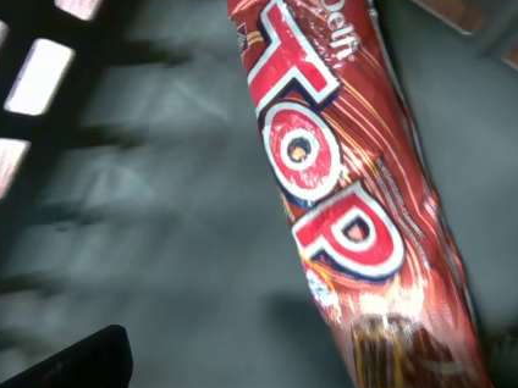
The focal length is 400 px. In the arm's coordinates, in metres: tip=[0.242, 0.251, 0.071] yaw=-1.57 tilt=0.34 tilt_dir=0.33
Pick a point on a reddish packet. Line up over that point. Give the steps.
Reddish packet: at (380, 258)
Where the gripper would land: (317, 298)
Error right in the picture ≈ 0.020 m
Error up in the picture ≈ 0.015 m
Picture right, in the arm's axes = (cos(yaw), sin(yaw)) = (cos(-1.57), sin(-1.57)) = (0.001, -1.000)
Picture up, in the arm's axes = (-sin(yaw), cos(yaw)) = (1.000, 0.001)
Move = error right * picture right + error up * picture up = 0.020 * (0.001, -1.000) + 0.015 * (1.000, 0.001) = (0.015, -0.020) m
New position = tip + move = (0.242, 0.251) + (0.015, -0.020) = (0.257, 0.231) m
Distance to move = sqrt(0.015^2 + (-0.020)^2) = 0.025 m
Lined up already (within 0.02 m)? 0.025 >= 0.02, so no
